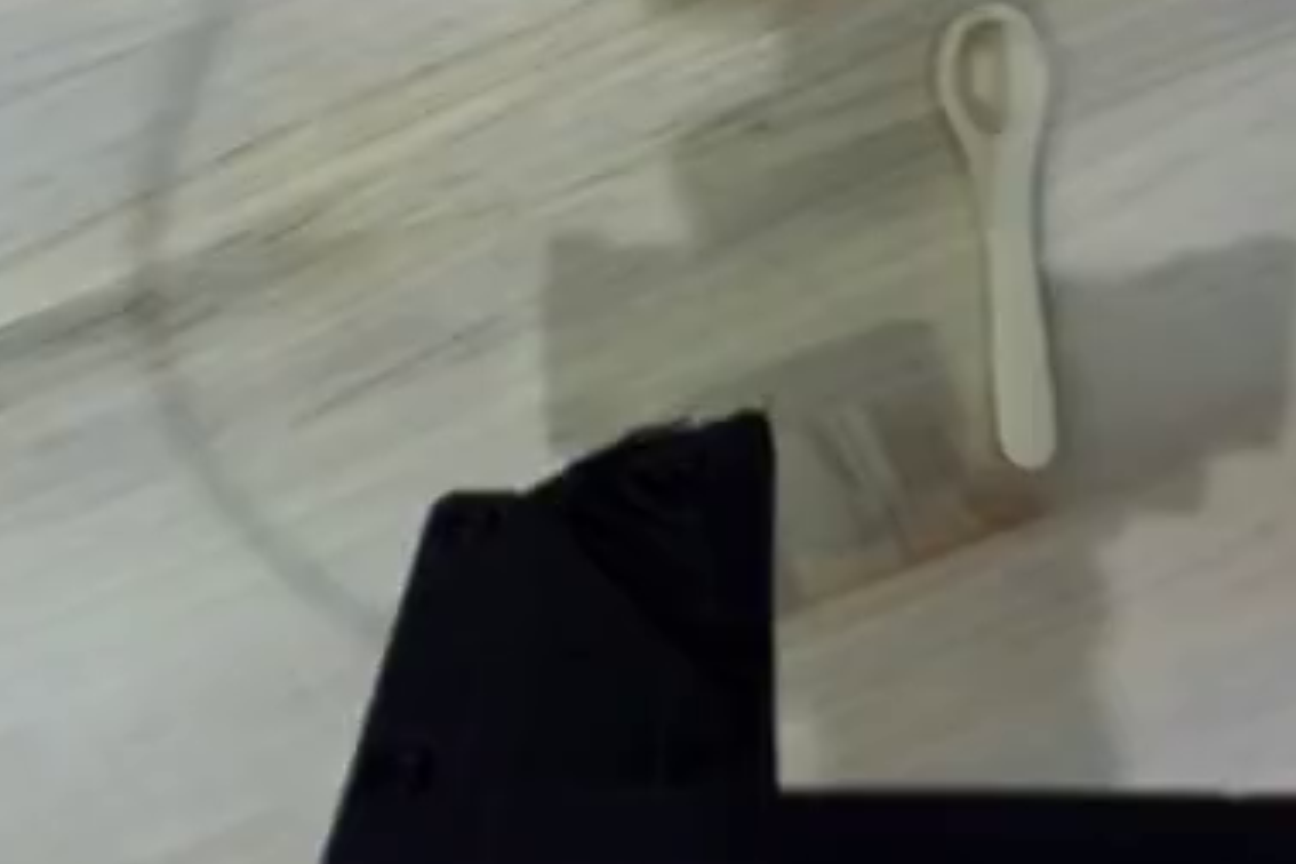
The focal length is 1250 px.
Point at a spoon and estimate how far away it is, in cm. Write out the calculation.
Location: (999, 217)
Edge pixels: (990, 5), (1000, 450)
Apparent size = sqrt((1000 - 990)^2 + (450 - 5)^2) = 445 px
Real size: about 10.7 cm
Distance from the camera = focal length * real size / apparent size = 1250 * 10.7 / 445 = 30.1 cm
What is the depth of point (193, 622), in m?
0.310
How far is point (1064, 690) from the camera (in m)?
0.327
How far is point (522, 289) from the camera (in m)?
0.298
